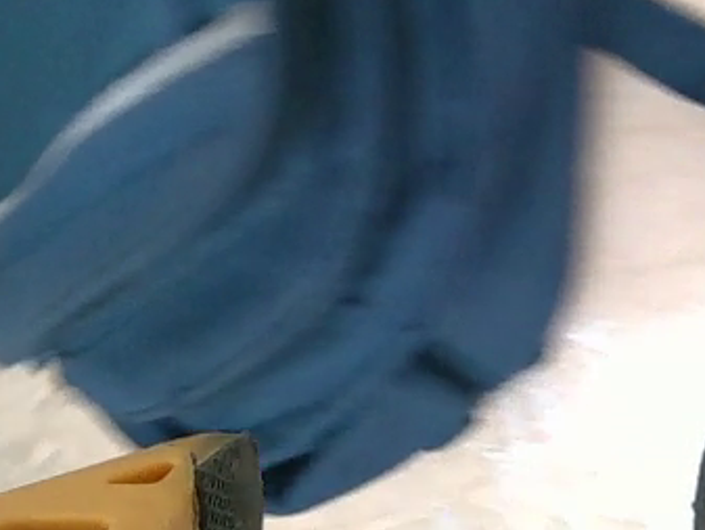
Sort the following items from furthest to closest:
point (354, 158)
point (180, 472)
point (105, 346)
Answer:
point (105, 346)
point (354, 158)
point (180, 472)

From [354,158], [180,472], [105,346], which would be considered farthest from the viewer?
[105,346]

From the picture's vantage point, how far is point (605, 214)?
0.910ft

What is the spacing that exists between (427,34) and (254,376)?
0.422 ft

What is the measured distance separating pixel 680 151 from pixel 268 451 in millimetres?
178

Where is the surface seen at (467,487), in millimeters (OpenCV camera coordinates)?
(50, 95, 362)

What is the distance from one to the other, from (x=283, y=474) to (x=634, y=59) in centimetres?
19.7

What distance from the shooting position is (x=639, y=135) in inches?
10.23

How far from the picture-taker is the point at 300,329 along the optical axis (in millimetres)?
270

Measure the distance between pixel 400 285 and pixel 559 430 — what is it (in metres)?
0.106

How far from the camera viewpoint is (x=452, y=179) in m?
0.242

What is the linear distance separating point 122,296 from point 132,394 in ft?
0.143

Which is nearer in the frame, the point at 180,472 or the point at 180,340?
the point at 180,472

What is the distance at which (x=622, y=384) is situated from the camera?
0.294 metres

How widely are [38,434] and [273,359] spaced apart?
0.400 m

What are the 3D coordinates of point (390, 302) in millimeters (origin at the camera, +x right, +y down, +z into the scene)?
(12, 12, 264)

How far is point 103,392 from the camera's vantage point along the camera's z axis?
1.017 ft

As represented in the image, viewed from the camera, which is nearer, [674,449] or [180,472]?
[180,472]

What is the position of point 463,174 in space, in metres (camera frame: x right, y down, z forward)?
(0.033, -0.027, 0.241)

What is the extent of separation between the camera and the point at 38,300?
0.291 metres

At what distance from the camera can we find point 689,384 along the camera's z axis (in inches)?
10.86

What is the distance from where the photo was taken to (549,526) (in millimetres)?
337
